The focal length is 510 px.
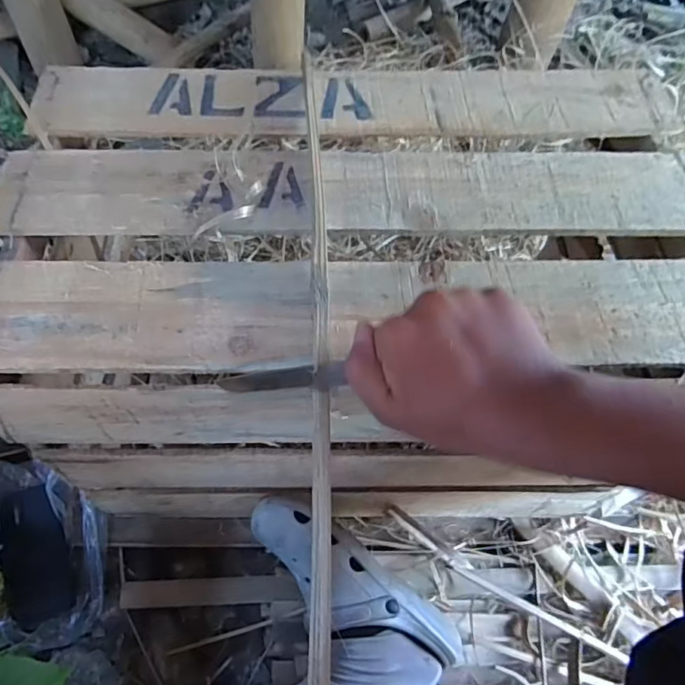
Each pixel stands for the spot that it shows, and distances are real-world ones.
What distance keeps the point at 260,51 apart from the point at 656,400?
0.874m

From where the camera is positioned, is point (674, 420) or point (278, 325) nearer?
point (674, 420)

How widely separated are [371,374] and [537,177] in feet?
0.892

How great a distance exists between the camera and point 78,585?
22.85 inches

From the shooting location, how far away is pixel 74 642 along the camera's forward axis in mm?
551

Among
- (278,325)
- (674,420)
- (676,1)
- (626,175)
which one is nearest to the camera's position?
(674,420)

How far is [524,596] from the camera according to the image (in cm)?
63.1

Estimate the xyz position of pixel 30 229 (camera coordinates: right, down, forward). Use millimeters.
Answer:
(-243, -85, 387)

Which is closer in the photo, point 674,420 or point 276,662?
point 674,420

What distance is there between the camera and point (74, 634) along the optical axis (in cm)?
55.3

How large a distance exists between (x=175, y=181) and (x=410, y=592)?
0.466 m

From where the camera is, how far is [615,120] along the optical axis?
1.704 feet

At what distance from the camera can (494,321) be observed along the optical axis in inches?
11.33

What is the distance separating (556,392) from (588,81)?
0.409m

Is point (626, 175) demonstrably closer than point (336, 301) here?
No

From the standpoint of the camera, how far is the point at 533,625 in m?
0.604

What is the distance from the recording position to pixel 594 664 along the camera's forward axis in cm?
59.6

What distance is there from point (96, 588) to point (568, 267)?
0.605 metres

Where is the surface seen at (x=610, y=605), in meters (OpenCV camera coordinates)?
(0.316, 0.318, 0.614)

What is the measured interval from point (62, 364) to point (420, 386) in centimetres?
23.5

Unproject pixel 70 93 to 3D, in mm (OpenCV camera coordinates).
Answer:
(-252, -225, 477)

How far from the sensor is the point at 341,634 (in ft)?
1.614

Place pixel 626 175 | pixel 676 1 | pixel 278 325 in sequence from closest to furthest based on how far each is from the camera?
pixel 278 325, pixel 626 175, pixel 676 1
